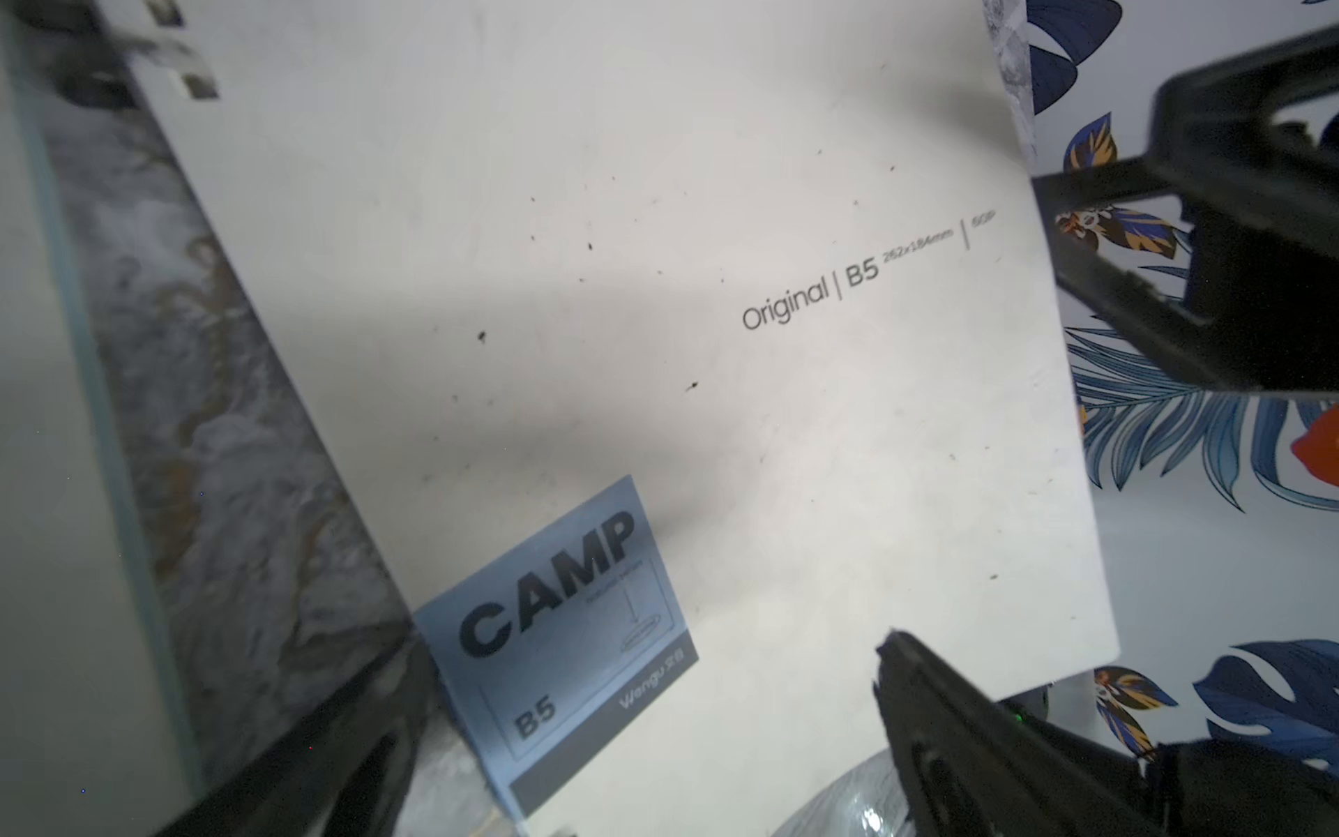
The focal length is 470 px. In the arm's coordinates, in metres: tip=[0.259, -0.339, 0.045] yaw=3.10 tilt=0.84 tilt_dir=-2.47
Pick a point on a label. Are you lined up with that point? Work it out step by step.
Label: at (556, 637)
Where the gripper would land if lowered vertically: (583, 614)
Gap right in the picture ≈ -0.007 m
Gap up in the picture ≈ -0.003 m
Picture right, in the arm's axes = (cos(yaw), sin(yaw)) = (cos(3.10), sin(3.10)) = (-0.999, 0.042)
Picture up, in the arm's axes = (-sin(yaw), cos(yaw)) = (-0.042, -0.999)
Move = gap right × picture right + gap up × picture up = -0.007 × (-0.999, 0.042) + (-0.003) × (-0.042, -0.999) = (0.007, 0.003) m
New position = tip + move = (0.259, -0.339) + (0.007, 0.003) = (0.266, -0.336) m
Length of the move = √(0.007² + 0.003²) = 0.008 m
Lined up (within 0.02 m)? 0.008 < 0.02, so yes
